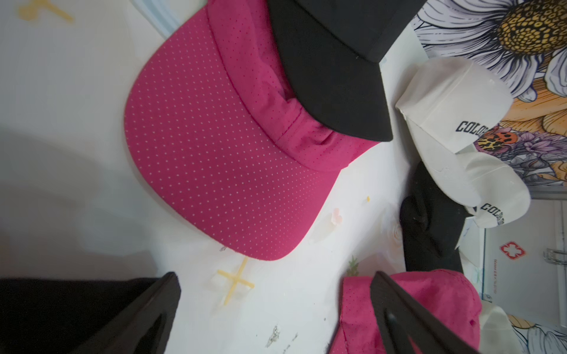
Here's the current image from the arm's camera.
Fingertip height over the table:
2.4 inches
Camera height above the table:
5.6 inches
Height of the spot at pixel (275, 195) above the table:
0.6 inches
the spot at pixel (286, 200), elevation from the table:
0.6 inches
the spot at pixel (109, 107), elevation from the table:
0.0 inches
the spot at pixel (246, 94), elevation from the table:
0.9 inches
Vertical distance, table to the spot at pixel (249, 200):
0.6 inches
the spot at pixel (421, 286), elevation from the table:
2.2 inches
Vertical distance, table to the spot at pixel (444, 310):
2.7 inches
